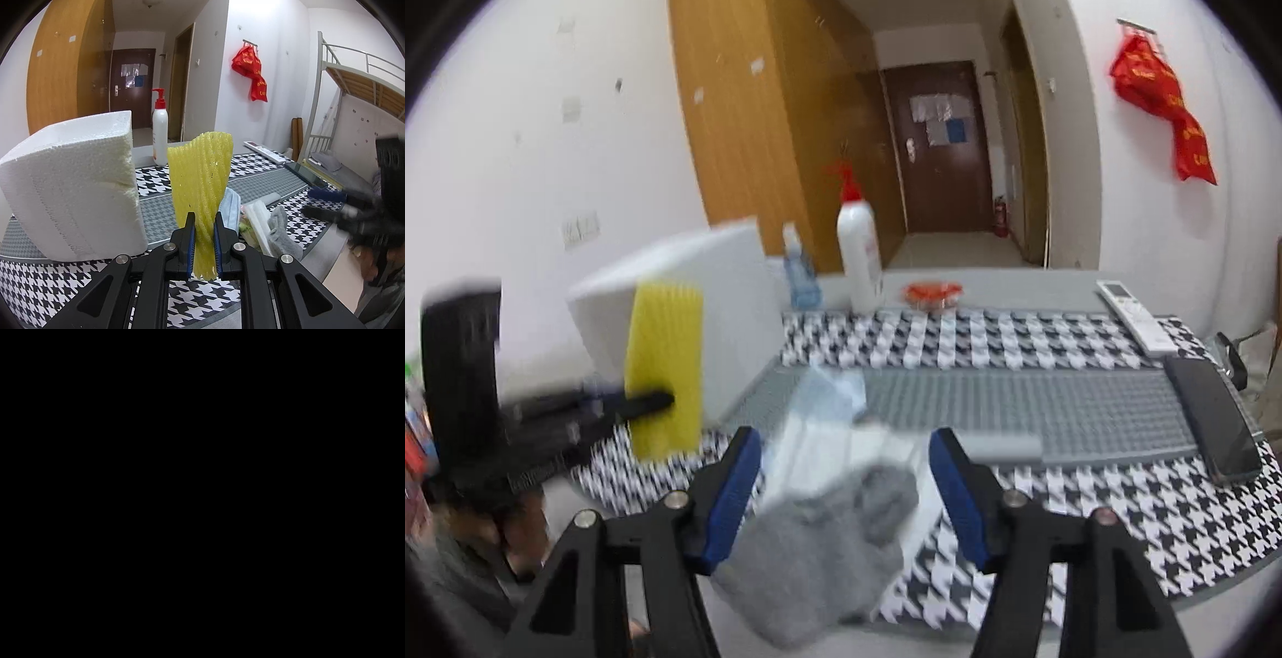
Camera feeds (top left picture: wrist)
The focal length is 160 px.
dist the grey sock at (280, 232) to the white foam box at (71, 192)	9.0 in
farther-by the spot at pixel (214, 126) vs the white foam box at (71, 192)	54.0 in
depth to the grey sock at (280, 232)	6.5 in
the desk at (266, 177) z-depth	15.9 in
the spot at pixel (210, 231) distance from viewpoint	3.9 in
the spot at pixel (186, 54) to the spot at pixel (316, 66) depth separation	24.4 in
